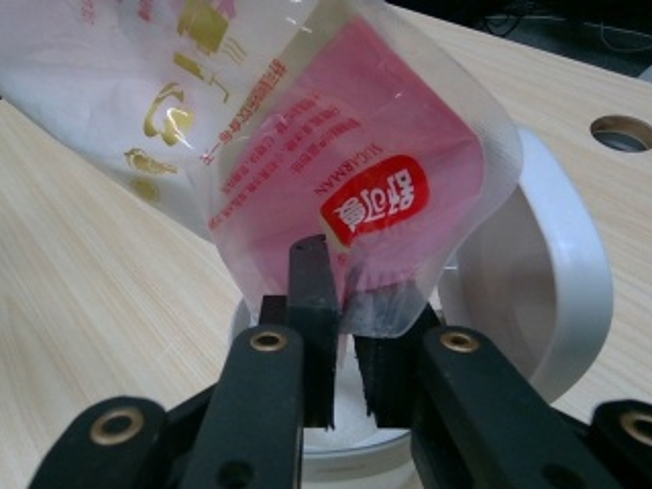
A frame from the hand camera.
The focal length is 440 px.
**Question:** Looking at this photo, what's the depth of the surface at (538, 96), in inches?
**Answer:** About 16.5 in.

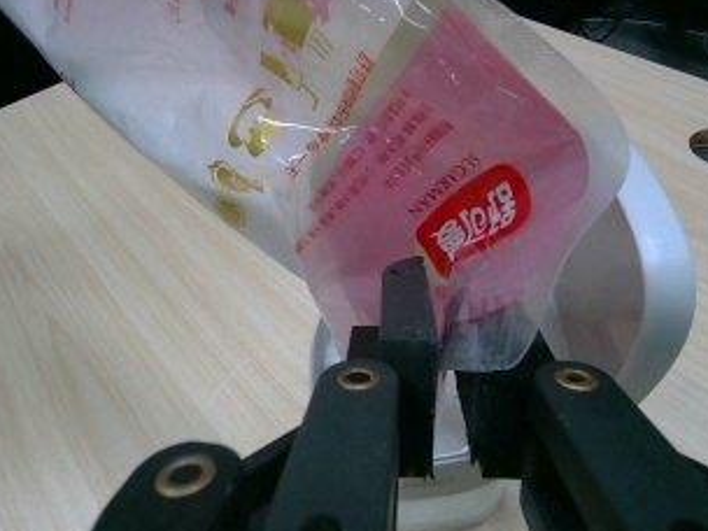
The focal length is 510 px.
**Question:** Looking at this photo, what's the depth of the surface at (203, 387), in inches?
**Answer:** About 11.9 in.

